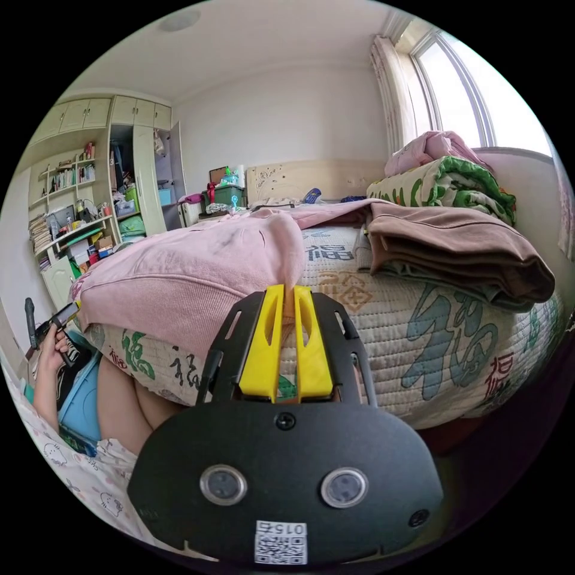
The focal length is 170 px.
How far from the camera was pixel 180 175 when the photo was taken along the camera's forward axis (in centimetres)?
271.9

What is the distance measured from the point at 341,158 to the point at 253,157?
1.60 meters

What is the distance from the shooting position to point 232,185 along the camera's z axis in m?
2.47

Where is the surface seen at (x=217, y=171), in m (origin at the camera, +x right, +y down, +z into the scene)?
(-1.402, -2.391, 2.686)

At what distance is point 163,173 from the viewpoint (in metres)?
2.64

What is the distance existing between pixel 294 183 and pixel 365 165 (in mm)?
1311

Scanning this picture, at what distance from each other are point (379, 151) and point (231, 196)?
9.047ft

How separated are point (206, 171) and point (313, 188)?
2.20m

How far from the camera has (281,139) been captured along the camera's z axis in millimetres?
2345

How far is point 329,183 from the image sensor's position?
99.35 inches

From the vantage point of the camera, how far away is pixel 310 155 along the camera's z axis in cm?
240.5

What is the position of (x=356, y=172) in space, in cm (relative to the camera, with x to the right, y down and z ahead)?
(118.0, -207.7, 239.4)

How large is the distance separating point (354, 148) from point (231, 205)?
2387 mm

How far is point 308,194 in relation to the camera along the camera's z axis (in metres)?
2.60

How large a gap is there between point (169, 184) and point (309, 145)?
10.280ft

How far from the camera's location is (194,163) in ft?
8.66

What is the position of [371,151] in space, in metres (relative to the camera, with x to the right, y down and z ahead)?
(1.468, -2.497, 2.178)

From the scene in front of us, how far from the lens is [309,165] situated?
246.5 centimetres
